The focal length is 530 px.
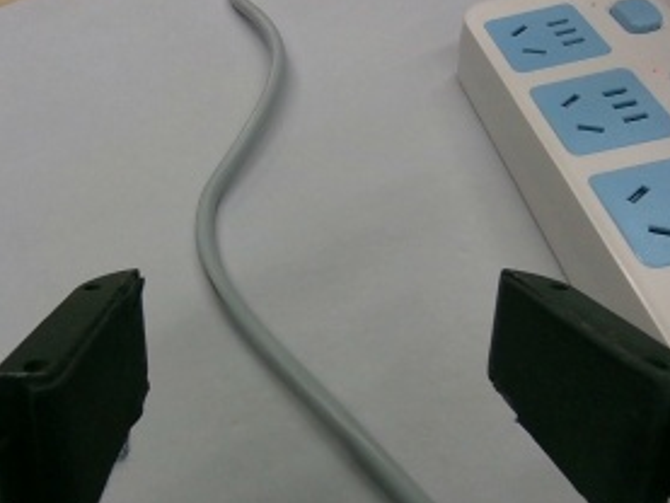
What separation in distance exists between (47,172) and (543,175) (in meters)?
0.207

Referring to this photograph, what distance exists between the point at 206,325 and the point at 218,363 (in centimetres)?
1.6

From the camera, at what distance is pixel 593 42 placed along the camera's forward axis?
0.200m

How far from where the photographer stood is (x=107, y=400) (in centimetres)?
7.6

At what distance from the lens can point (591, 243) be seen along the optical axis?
15.9 cm

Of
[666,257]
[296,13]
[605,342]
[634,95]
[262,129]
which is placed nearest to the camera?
[605,342]

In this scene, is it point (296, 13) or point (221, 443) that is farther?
point (296, 13)

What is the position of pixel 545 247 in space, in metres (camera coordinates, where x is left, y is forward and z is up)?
(-0.071, 0.189, 0.001)

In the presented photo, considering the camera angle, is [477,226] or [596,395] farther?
[477,226]

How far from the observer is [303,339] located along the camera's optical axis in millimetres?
175

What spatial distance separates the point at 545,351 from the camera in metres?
0.092

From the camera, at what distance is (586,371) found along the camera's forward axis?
0.083 metres

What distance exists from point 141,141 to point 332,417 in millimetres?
157

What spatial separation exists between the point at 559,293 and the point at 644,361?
22 mm

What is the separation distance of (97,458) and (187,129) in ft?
0.629

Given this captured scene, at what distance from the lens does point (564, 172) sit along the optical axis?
0.551ft

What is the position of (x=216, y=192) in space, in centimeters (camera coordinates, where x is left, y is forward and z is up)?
(4.9, 21.2, 2.4)

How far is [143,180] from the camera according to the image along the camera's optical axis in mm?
223

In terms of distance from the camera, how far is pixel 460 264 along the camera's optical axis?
0.614ft

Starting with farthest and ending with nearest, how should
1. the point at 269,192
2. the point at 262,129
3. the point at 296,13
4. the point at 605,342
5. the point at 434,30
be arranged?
the point at 296,13 > the point at 434,30 > the point at 262,129 > the point at 269,192 > the point at 605,342

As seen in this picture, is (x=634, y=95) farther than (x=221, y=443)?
Yes

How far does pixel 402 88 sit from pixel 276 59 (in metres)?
0.062

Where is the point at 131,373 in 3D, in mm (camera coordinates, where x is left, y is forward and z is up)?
(35, 86, -21)
